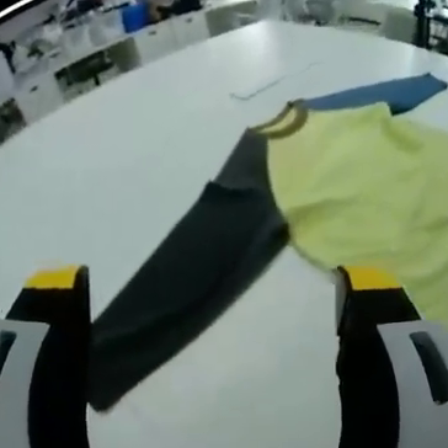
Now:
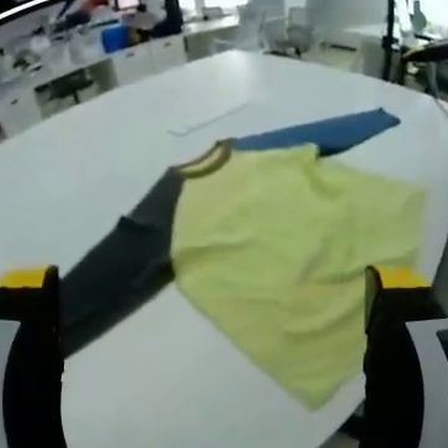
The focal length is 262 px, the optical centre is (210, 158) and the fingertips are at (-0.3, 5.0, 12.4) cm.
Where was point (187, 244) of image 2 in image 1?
[296, 203]
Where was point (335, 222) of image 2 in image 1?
[425, 174]
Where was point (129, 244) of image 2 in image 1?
[228, 210]
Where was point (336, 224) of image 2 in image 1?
[426, 176]
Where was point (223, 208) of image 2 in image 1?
[320, 165]
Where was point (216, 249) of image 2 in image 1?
[326, 205]
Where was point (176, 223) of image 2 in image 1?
[273, 184]
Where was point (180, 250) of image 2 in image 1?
[289, 210]
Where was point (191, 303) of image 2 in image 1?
[314, 262]
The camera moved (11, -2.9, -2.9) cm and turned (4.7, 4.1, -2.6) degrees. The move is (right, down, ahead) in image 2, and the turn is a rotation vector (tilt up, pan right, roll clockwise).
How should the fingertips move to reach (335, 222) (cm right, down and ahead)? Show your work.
Match in image 1: (425, 174)
Lens distortion: too large to triangulate
Estimated depth ≈ 32.4 cm
Right of the camera ≈ 17.3 cm
Down from the camera ≈ 8.7 cm
From the fingertips = (right, down, depth) - fingertips = (17.3, 8.7, 32.4) - (-0.3, 5.0, 12.4) = (17.6, 3.7, 20.0) cm
If I closed now, would that point be between the fingertips? no
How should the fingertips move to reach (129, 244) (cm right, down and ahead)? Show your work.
Match in image 1: (228, 210)
Lens distortion: too large to triangulate
Estimated depth ≈ 35.2 cm
Right of the camera ≈ -11.6 cm
Down from the camera ≈ 12.4 cm
From the fingertips = (right, down, depth) - fingertips = (-11.6, 12.4, 35.2) - (-0.3, 5.0, 12.4) = (-11.3, 7.4, 22.8) cm
If I closed now, would that point be between the fingertips? no
